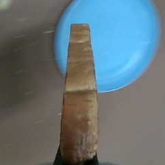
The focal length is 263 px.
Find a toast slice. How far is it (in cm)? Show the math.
Location: (79, 90)
Edge pixels: (63, 94), (96, 94)
Apparent size = 96 − 63 = 33 px
Physical size ≈ 1.7 cm
Distance = focal length × physical size / apparent size = 263 × 1.7 / 33 = 13.5 cm
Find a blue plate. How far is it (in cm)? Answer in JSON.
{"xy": [126, 37], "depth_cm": 50.1}
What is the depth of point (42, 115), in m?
0.483
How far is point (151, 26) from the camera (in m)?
0.502
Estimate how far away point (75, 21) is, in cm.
44.7
